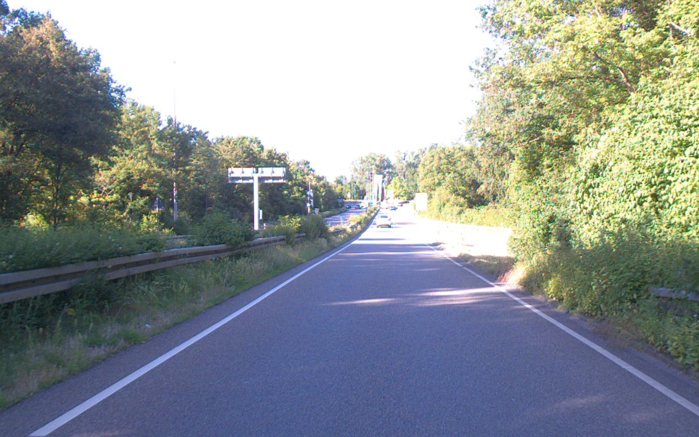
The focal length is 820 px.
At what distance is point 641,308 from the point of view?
1065 cm

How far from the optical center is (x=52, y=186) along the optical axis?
3887cm

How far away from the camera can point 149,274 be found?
14.2 m

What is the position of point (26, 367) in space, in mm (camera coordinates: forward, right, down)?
(7645, -2958, 1303)

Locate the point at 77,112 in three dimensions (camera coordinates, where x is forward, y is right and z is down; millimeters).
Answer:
(34179, -11199, -4182)

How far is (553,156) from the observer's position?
3060 cm

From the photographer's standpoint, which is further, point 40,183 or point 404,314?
point 40,183

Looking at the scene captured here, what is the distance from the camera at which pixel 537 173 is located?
35.7 m

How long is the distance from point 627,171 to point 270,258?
1211cm

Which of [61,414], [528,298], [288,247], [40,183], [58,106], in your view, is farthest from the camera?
[40,183]

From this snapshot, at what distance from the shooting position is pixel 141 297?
13045 millimetres

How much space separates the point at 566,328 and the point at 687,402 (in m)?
4.99

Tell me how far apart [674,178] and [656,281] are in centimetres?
425

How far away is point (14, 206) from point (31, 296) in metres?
27.2

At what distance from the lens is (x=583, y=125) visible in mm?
27070

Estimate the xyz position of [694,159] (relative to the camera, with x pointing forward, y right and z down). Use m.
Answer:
(13.99, 6.03, -0.98)

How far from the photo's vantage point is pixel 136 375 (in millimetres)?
8074

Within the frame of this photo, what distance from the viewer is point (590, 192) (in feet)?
74.5

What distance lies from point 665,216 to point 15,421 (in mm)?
12725

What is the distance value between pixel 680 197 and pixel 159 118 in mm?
43175

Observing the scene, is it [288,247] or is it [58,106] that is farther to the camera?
[58,106]

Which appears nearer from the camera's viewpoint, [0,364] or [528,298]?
[0,364]

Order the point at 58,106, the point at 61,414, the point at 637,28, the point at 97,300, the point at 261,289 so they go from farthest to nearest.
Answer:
1. the point at 58,106
2. the point at 637,28
3. the point at 261,289
4. the point at 97,300
5. the point at 61,414
